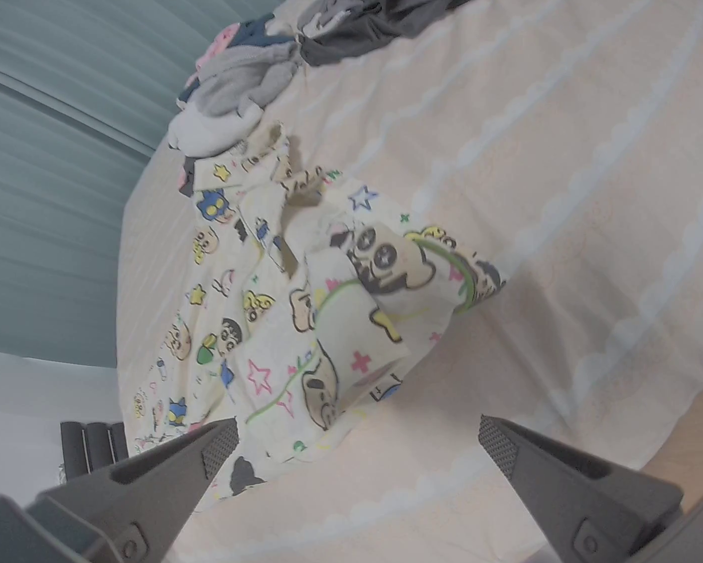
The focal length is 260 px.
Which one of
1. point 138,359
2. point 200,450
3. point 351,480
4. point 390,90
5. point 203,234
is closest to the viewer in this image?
point 200,450

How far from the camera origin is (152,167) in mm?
836

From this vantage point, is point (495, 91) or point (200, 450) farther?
point (495, 91)

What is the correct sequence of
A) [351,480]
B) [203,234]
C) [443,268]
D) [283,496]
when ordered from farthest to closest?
1. [203,234]
2. [283,496]
3. [351,480]
4. [443,268]

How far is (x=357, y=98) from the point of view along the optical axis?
25.5 centimetres

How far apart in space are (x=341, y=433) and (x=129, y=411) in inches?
22.68

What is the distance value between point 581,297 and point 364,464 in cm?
16.6

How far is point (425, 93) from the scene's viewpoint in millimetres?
209

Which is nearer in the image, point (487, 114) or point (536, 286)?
point (536, 286)

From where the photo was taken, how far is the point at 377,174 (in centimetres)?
20.9

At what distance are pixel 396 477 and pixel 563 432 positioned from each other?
102 millimetres

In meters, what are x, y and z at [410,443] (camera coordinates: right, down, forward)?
(0.036, 0.098, 0.139)

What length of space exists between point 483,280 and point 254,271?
0.616 ft

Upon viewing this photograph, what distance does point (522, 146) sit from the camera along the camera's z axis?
151 millimetres

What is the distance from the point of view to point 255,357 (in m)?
0.173

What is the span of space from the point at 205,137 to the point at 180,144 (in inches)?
2.54

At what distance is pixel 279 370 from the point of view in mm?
158

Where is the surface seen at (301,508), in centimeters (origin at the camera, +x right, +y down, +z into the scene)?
(-4.0, 17.9, 16.0)

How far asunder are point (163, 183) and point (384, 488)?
846mm

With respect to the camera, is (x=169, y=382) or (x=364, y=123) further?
(x=169, y=382)

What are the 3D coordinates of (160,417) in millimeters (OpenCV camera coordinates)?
(-295, 206, 310)

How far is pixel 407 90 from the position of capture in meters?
0.220

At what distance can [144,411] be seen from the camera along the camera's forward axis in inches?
13.93
